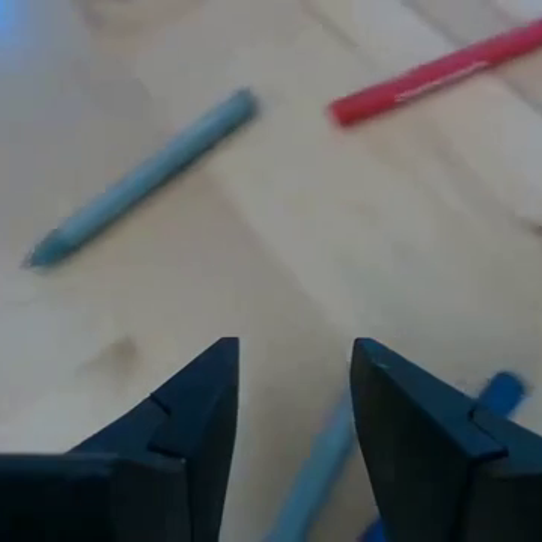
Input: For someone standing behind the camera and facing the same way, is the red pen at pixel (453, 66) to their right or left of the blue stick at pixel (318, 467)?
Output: right
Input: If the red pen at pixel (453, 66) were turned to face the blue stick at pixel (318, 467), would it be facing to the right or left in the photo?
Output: left
